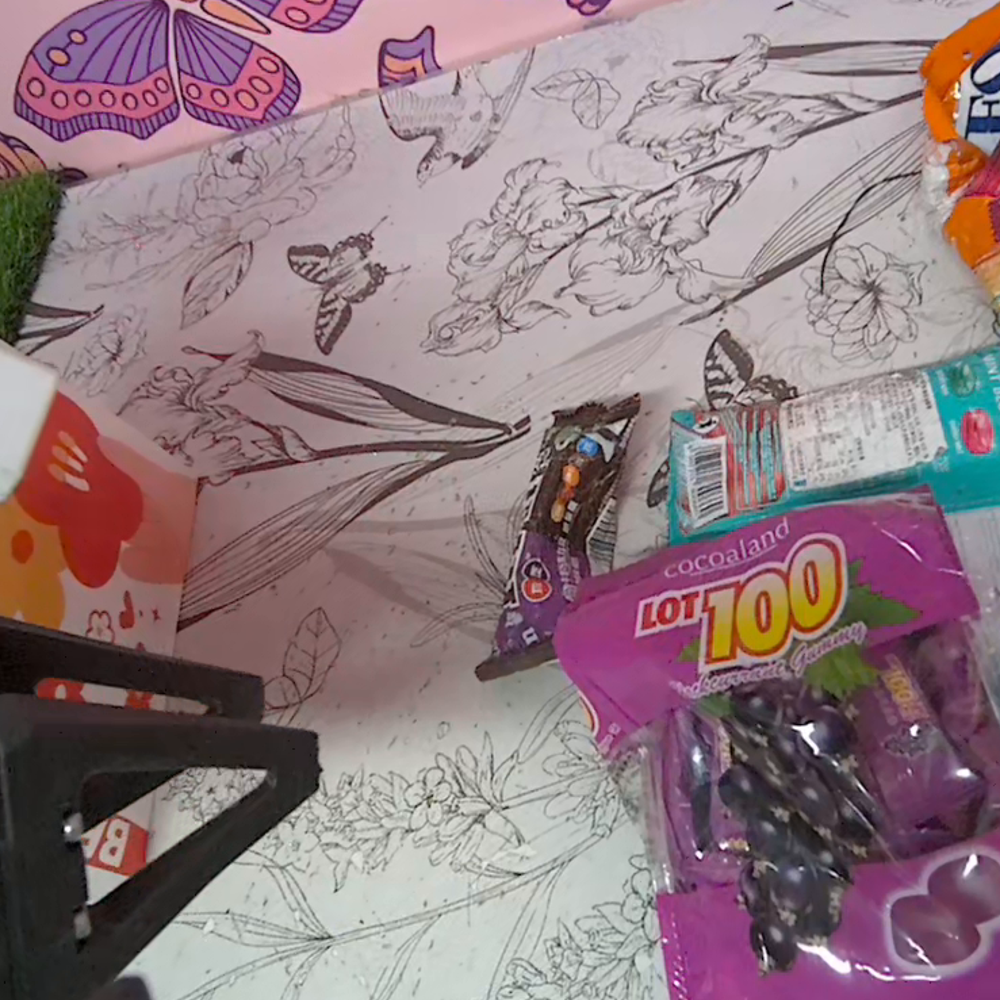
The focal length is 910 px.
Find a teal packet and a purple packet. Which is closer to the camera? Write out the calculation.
Teal packet: at (980, 428), depth ≈ 33.6 cm
Purple packet: at (583, 444), depth ≈ 38.4 cm
Depths: 33.6 < 38.4
Closer: teal packet
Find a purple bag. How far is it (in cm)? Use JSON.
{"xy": [881, 918], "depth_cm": 24.5}
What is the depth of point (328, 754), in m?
0.40
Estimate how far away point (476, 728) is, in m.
0.38
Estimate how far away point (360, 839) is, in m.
0.38
